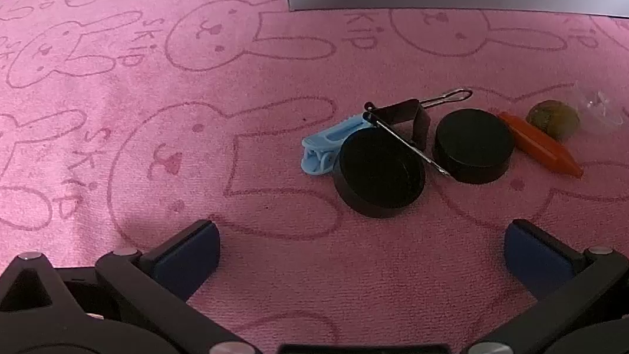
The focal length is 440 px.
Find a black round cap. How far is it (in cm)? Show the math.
Position in the image: (473, 148)
Endpoints: (435, 135), (510, 157)
Size in the image = sqrt((510 - 435)^2 + (157 - 135)^2) = 78 px
Real size: about 3.3 cm
Depth = focal length * real size / size in the image = 440 * 3.3 / 78 = 18.6 cm
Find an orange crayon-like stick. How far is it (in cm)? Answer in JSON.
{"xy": [532, 140], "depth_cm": 17.8}
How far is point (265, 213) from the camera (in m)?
0.165
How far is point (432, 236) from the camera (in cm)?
15.7
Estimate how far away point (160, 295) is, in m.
0.074
